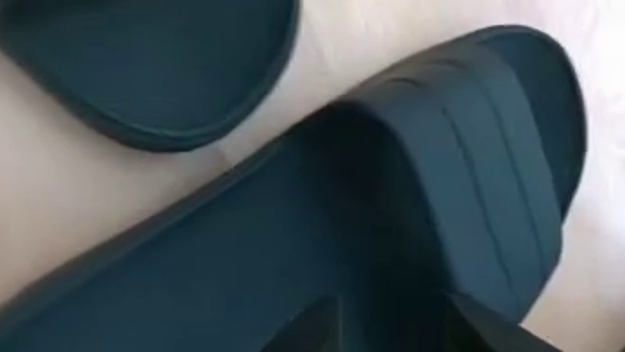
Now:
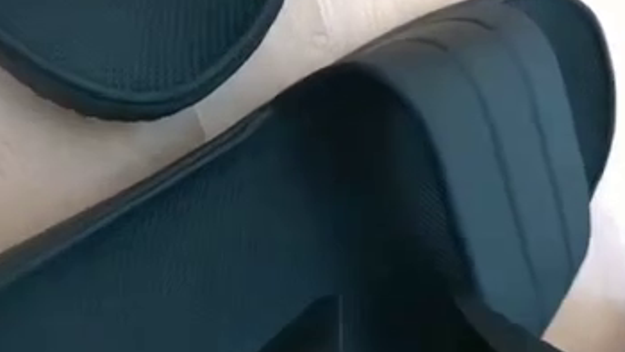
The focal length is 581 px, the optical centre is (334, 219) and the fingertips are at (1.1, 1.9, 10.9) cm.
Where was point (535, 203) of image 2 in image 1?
[506, 213]
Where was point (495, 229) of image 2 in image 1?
[470, 234]
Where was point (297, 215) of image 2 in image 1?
[307, 226]
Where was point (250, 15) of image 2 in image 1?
[266, 63]
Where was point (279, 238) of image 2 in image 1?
[292, 246]
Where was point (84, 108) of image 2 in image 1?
[135, 143]
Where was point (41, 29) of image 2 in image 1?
[104, 84]
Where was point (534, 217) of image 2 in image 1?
[506, 224]
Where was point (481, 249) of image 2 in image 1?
[458, 250]
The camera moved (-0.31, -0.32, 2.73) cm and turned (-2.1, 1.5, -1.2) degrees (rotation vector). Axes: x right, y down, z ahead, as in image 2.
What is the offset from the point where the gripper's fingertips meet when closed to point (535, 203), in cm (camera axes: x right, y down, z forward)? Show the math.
In image 1: (506, 213)
Lens distortion: small
Corrected for the turn = (506, 213) rotated by (2.1, -1.5, 1.2) degrees = (490, 195)
Parallax in x = 490 - 535 = -45 px
Pixels from centre = 490 - 334 = 156 px
Depth = (focal length × move right - pixels from centre × move ahead) / parallax = (581 × (-0.31) - 156 × 2.73) / (-45) = (-180.11 - 425.88) / (-45) = -605.99 / (-45) = 13.5 cm
Right of the camera = (x - centre x) × depth / focal length = (535 - 334) × 13.5 / 581 = 4.7 cm
Down from the camera = (y - centre y) × depth / focal length = (203 - 219) × 13.5 / 581 = -0.4 cm
Offset = (right, down, depth) - fingertips = (4.7, -0.4, 13.5) - (1.1, 1.9, 10.9) = (3.6, -2.3, 2.6) cm
Is that point where the fingertips would close? no
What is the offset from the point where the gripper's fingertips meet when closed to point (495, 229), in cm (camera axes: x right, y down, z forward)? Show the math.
In image 1: (470, 234)
Lens distortion: small
Corrected for the turn = (470, 234) rotated by (2.1, -1.5, 1.2) degrees = (454, 215)
Parallax in x = 454 - 495 = -41 px
Pixels from centre = 454 - 334 = 120 px
Depth = (focal length × move right - pixels from centre × move ahead) / parallax = (581 × (-0.31) - 120 × 2.73) / (-41) = (-180.11 - 327.6) / (-41) = -507.71 / (-41) = 12.4 cm
Right of the camera = (x - centre x) × depth / focal length = (495 - 334) × 12.4 / 581 = 3.4 cm
Down from the camera = (y - centre y) × depth / focal length = (229 - 219) × 12.4 / 581 = 0.2 cm
Offset = (right, down, depth) - fingertips = (3.4, 0.2, 12.4) - (1.1, 1.9, 10.9) = (2.3, -1.7, 1.5) cm
Is that point where the fingertips would close? no
